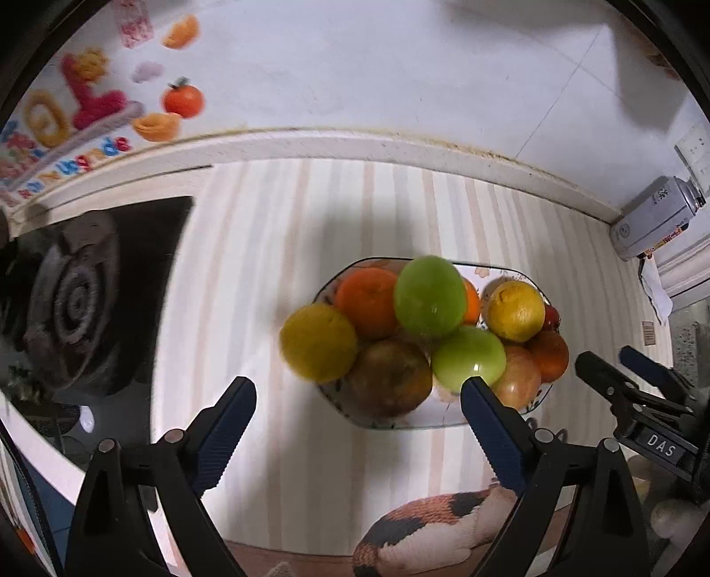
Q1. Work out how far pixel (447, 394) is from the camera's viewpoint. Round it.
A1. 10 inches

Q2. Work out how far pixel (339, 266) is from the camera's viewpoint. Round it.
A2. 11 inches

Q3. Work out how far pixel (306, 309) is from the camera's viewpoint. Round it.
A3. 7 inches

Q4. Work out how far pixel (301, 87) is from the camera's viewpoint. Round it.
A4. 9 inches

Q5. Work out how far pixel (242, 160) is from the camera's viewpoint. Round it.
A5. 12 inches

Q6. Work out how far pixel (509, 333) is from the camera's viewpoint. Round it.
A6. 9 inches

